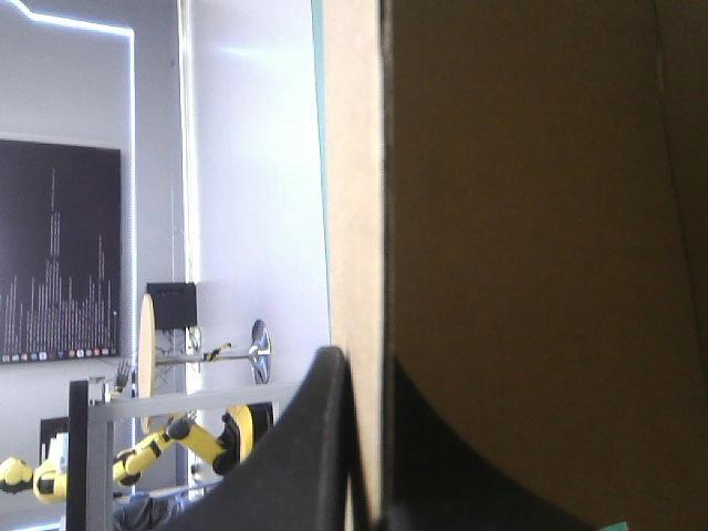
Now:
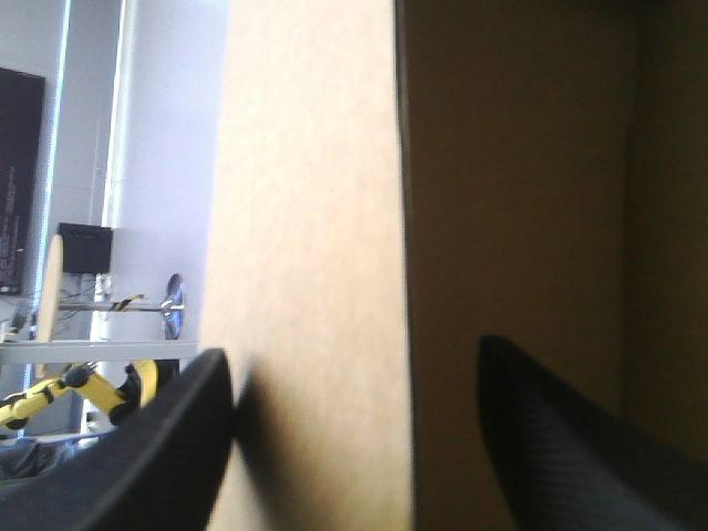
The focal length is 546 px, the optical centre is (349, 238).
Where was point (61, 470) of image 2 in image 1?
on the gripper
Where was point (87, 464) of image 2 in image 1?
on the gripper
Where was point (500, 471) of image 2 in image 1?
on the gripper
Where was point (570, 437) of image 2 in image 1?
on the gripper
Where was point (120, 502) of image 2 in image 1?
on the gripper
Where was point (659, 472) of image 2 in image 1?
on the gripper
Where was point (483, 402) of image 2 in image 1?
on the gripper
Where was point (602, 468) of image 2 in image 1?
on the gripper
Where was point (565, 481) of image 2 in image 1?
on the gripper
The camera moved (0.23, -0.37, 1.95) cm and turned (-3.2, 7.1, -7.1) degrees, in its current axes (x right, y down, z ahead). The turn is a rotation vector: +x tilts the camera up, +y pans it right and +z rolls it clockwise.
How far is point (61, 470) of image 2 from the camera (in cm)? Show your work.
In image 1: it moves with the camera, so can't triangulate
Estimated depth ~ 7.4 cm
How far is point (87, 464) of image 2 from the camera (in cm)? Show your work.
In image 1: it moves with the camera, so can't triangulate
Estimated depth ~ 7.5 cm
